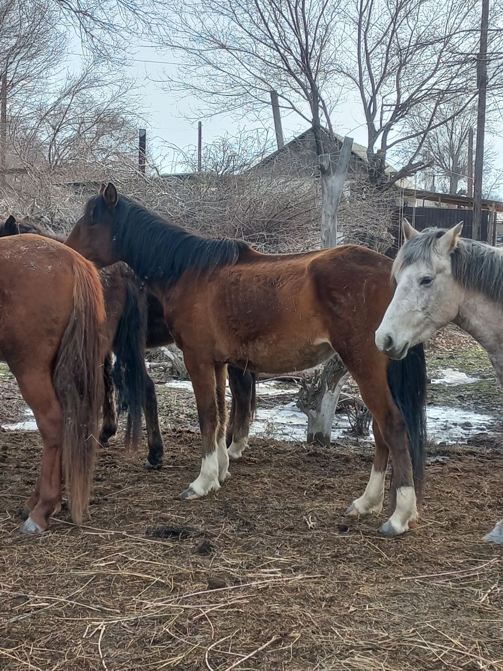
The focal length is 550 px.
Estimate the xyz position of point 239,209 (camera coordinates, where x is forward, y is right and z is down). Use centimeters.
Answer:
(973, -21, -224)

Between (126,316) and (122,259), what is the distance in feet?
1.85

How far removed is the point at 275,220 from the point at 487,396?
4.82 meters

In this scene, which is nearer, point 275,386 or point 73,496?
point 73,496

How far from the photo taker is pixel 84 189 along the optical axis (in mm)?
10281

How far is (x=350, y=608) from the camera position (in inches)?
99.0

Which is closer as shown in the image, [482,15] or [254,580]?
[254,580]

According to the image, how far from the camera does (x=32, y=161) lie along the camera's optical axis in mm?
11812

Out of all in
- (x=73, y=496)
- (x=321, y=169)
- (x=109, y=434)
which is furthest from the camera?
(x=321, y=169)

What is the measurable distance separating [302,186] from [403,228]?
7.29 m

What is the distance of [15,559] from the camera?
303cm

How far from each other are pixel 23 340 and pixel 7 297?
11.2 inches

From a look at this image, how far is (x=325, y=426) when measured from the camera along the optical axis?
5.56 meters

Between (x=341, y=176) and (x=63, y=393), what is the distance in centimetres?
442

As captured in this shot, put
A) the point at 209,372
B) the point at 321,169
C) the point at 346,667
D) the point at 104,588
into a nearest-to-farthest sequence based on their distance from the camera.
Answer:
the point at 346,667
the point at 104,588
the point at 209,372
the point at 321,169

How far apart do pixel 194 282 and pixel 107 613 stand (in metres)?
2.53

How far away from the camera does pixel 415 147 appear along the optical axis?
496 inches

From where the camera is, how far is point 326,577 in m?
2.82

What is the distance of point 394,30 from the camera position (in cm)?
978

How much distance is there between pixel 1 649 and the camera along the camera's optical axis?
2176 millimetres

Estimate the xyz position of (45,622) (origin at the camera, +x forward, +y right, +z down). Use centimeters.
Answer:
(239, -90, 125)

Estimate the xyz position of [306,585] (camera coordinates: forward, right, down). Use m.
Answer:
(2.73, 0.27, 1.24)

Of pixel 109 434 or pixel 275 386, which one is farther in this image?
pixel 275 386
